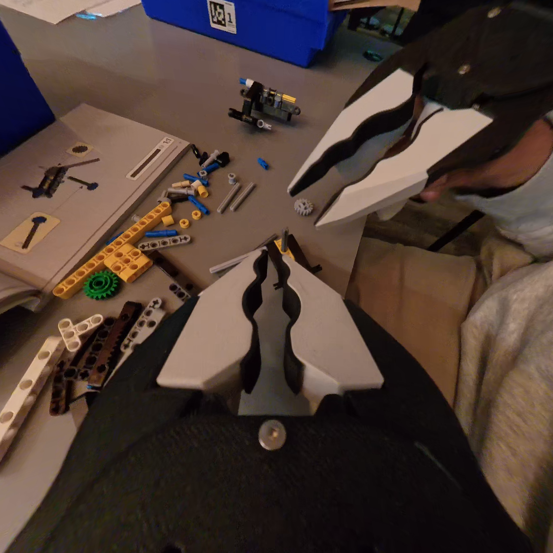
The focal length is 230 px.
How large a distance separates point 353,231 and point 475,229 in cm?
139.7

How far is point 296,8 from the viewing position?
11.34 inches

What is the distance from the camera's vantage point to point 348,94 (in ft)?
1.065

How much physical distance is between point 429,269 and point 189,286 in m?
0.233

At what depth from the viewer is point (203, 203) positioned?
21.2 centimetres

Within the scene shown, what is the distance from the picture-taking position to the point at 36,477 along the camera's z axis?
120 millimetres

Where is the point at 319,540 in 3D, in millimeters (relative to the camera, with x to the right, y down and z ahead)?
(7, 43, 38)

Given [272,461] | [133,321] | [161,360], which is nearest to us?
[272,461]

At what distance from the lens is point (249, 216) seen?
0.212m

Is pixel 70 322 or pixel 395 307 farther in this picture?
pixel 395 307

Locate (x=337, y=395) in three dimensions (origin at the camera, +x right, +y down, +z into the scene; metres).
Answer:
(0.016, 0.032, 0.063)

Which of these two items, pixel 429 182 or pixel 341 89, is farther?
pixel 341 89

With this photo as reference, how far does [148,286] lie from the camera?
0.172 meters

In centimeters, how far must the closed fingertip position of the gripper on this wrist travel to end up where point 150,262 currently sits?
9.9

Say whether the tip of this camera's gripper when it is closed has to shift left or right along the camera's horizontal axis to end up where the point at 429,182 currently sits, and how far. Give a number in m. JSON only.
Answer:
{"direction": "right", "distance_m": 0.086}

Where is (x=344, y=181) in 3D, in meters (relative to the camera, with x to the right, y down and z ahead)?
(0.072, -0.101, 0.246)

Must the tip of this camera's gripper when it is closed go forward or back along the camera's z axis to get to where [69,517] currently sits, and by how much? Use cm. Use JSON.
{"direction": "back", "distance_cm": 11.3}

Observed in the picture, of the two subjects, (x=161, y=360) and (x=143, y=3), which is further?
(x=143, y=3)

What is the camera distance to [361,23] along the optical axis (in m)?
2.128

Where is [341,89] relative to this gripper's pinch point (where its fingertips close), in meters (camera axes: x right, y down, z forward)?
(0.092, -0.251, 0.177)

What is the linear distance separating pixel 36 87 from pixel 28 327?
22.2cm

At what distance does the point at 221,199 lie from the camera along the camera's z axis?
217mm

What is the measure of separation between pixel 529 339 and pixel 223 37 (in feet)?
1.662

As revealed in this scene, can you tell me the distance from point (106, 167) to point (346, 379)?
263 millimetres

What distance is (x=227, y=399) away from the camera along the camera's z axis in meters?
0.070

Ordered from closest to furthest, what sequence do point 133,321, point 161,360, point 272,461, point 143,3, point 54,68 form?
1. point 272,461
2. point 161,360
3. point 133,321
4. point 54,68
5. point 143,3

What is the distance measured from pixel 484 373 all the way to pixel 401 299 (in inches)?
3.01
